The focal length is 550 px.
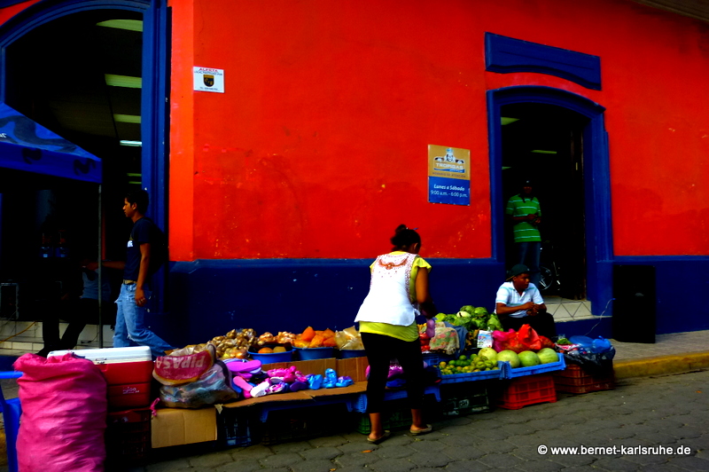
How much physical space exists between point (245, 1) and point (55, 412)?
16.1 ft

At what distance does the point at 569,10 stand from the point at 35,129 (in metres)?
7.68

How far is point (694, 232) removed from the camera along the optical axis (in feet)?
30.7

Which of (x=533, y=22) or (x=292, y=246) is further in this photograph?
(x=533, y=22)

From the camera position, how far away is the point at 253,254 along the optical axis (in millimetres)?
6230

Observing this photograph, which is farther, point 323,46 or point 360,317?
point 323,46

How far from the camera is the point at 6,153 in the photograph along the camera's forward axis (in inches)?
172

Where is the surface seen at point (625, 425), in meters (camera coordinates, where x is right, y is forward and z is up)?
(2.22, 4.46, -1.55)

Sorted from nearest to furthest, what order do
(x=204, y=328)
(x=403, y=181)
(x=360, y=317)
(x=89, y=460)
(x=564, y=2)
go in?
(x=89, y=460) < (x=360, y=317) < (x=204, y=328) < (x=403, y=181) < (x=564, y=2)

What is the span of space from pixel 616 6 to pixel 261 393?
28.0ft

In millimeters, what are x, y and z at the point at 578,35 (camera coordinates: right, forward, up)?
(3550, 8656, 3171)

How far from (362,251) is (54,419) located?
13.4 feet

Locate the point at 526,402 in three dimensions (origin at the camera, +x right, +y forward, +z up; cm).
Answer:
(164, 518, -158)

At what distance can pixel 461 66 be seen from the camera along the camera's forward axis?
7.61m

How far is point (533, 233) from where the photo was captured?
8961mm

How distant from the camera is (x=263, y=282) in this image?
6176mm

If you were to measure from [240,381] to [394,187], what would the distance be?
349 cm

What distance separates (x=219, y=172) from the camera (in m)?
6.10

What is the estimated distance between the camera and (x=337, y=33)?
680 centimetres

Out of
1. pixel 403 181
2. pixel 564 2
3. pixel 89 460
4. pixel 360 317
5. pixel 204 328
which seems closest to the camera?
pixel 89 460

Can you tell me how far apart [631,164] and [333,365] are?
6533mm

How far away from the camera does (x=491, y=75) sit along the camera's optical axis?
7.85 m
